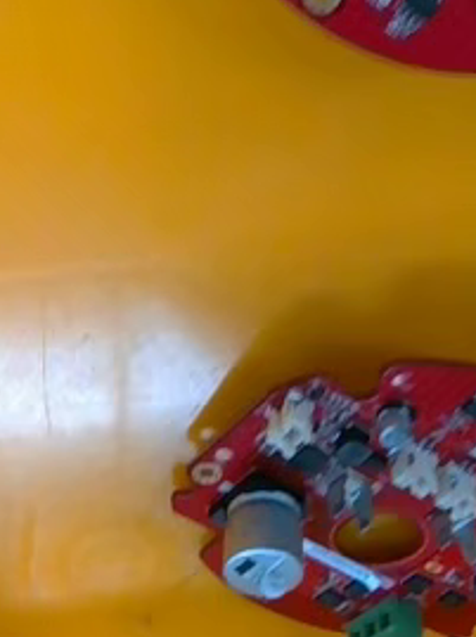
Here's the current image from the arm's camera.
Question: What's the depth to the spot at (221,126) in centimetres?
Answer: About 16.0 centimetres

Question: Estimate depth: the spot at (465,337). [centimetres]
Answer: About 18.9 centimetres

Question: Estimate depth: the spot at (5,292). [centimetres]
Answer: About 17.8 centimetres

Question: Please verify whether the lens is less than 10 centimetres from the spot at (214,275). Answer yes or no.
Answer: No

